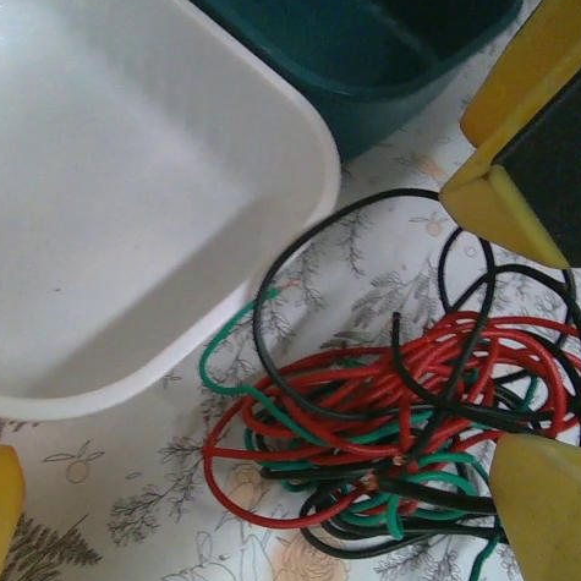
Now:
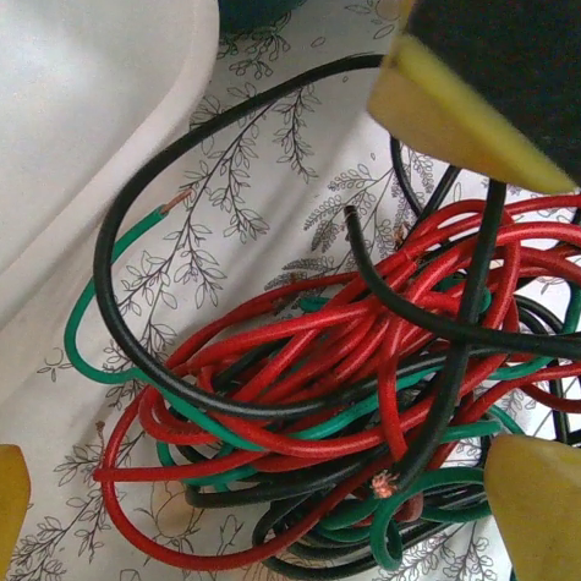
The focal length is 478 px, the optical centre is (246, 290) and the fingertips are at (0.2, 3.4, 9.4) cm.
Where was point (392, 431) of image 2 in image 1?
[405, 440]
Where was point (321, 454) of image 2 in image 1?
[361, 452]
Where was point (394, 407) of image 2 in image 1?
[408, 428]
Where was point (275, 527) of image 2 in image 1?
[316, 506]
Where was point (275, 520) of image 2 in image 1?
[317, 500]
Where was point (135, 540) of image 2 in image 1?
[221, 498]
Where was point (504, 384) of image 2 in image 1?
[479, 435]
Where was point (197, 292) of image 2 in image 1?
[272, 342]
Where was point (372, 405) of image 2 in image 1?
[394, 429]
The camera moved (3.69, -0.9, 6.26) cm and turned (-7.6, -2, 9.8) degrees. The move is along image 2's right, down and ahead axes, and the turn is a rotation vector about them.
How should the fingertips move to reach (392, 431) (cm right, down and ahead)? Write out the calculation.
Match in image 1: (405, 440)
Lens distortion: small
With the camera's turn undone = (405, 440) rotated by (7.6, 2, -9.8) degrees = (437, 345)
Disparity in y = 345 - 431 = -86 px
Pixels from centre = 345 - 290 = 55 px
Depth = (focal length · move down - pixels from centre · move ahead) / disparity = (478 · (-0.9) - 55 · 6.26) / (-86) = (-430.2 - 344.3) / (-86) = -774.5 / (-86) = 9.0 cm
Right of the camera = (x - centre x) · depth / focal length = (392 - 246) · 9.0 / 478 = 2.7 cm
Down from the camera = (y - centre y) · depth / focal length = (431 - 290) · 9.0 / 478 = 2.7 cm
From the fingertips = (right, down, depth) - fingertips = (2.7, 2.7, 9.0) - (0.2, 3.4, 9.4) = (2.5, -0.7, -0.4) cm
Between the fingers? maybe
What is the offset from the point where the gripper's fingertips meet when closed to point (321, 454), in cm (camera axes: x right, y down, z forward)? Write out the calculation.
Match in image 1: (361, 452)
Lens distortion: small
With the camera's turn undone = (361, 452) rotated by (7.6, 2, -9.8) degrees = (395, 363)
Disparity in y = 363 - 454 = -91 px
Pixels from centre = 363 - 290 = 73 px
Depth = (focal length · move down - pixels from centre · move ahead) / disparity = (478 · (-0.9) - 73 · 6.26) / (-91) = (-430.2 - 456.98) / (-91) = -887.18 / (-91) = 9.7 cm
Right of the camera = (x - centre x) · depth / focal length = (321 - 246) · 9.7 / 478 = 1.5 cm
Down from the camera = (y - centre y) · depth / focal length = (454 - 290) · 9.7 / 478 = 3.3 cm
From the fingertips = (right, down, depth) - fingertips = (1.5, 3.3, 9.7) - (0.2, 3.4, 9.4) = (1.3, -0.1, 0.3) cm
Between the fingers? yes
